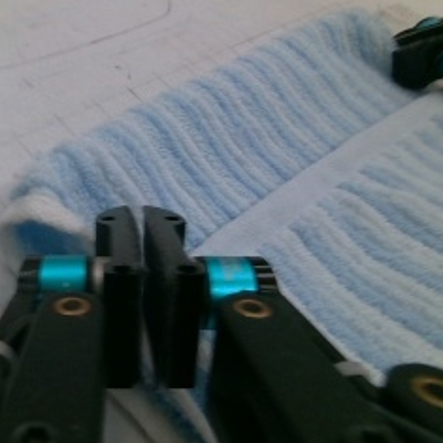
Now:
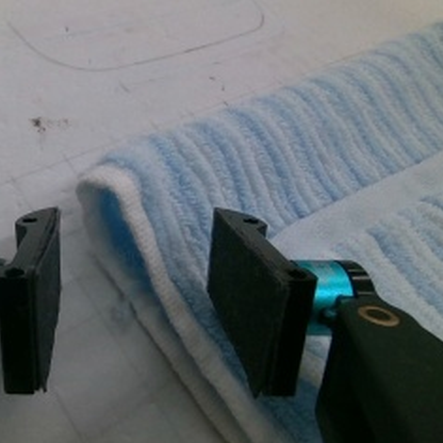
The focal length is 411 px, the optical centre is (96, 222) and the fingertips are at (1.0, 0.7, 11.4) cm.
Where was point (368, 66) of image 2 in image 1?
[278, 62]
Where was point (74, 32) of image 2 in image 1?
out of view
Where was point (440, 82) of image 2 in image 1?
[346, 72]
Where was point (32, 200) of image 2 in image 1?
out of view
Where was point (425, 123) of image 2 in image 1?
[334, 111]
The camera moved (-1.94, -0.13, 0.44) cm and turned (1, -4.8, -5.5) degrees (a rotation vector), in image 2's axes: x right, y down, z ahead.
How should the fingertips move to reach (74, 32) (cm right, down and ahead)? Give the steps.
Match in image 1: out of view, so can't triangulate
Estimated depth ≈ 17.3 cm
Right of the camera = (x - centre x) × depth / focal length = (74 - 96) × 17.3 / 411 = -0.9 cm
Down from the camera = (y - centre y) × depth / focal length = (32 - 222) × 17.3 / 411 = -8.0 cm
From the fingertips = (right, down, depth) - fingertips = (-0.9, -8.0, 17.3) - (1.0, 0.7, 11.4) = (-1.9, -8.7, 5.9) cm
Would the fingertips close on that exact spot? no
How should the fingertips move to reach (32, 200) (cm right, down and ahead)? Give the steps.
Match in image 1: out of view, so can't triangulate
Estimated depth ≈ 12.3 cm
Right of the camera = (x - centre x) × depth / focal length = (32 - 96) × 12.3 / 411 = -1.9 cm
Down from the camera = (y - centre y) × depth / focal length = (200 - 222) × 12.3 / 411 = -0.7 cm
From the fingertips = (right, down, depth) - fingertips = (-1.9, -0.7, 12.3) - (1.0, 0.7, 11.4) = (-2.9, -1.4, 0.9) cm
Would the fingertips close on that exact spot? maybe
